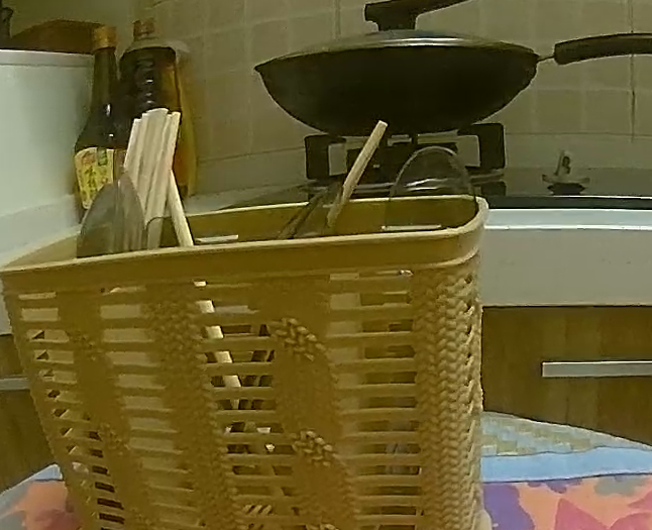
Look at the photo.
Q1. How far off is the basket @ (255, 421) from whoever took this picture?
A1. 20.2 centimetres.

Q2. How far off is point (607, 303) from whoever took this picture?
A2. 35.8 centimetres.

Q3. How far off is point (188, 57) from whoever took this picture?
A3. 101.4 centimetres.

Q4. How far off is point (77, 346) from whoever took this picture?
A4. 21.9 centimetres.

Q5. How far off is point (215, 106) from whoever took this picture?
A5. 103.8 centimetres.

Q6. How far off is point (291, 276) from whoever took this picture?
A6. 18.3 centimetres.

